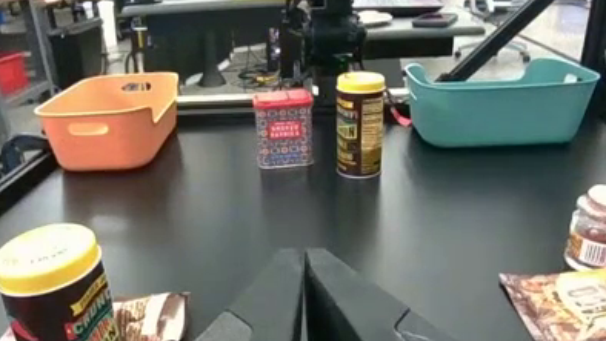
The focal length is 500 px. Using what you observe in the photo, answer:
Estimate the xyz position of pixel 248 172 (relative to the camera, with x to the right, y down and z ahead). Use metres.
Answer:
(-0.064, 0.003, 0.575)

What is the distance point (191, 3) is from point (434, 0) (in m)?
0.66

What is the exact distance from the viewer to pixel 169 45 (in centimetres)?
120.8

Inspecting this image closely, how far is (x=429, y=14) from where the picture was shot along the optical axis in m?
1.22

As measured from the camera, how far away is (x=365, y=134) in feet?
1.75

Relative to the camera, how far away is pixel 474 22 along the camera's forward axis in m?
1.14

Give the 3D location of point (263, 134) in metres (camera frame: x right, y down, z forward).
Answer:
(-0.046, -0.041, 0.571)

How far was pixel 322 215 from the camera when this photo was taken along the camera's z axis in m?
0.48

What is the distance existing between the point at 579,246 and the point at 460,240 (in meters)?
0.09

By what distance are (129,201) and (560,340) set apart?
40.2cm

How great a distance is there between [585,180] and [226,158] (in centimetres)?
39.1

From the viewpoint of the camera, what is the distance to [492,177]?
54.7 centimetres

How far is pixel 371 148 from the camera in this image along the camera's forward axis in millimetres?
544

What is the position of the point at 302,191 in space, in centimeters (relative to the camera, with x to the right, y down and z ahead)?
(-0.2, 2.2, 52.8)

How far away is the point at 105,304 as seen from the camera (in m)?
0.25

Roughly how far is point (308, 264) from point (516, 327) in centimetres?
28.6

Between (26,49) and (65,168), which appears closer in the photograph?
(65,168)

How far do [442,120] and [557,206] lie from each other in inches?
6.69

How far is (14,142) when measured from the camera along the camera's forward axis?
619 mm

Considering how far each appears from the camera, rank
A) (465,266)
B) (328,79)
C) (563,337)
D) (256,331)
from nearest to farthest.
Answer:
(256,331)
(563,337)
(465,266)
(328,79)

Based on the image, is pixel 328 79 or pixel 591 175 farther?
pixel 328 79

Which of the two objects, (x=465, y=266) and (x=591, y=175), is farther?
(x=591, y=175)

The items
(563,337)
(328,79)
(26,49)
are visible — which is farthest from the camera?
(26,49)
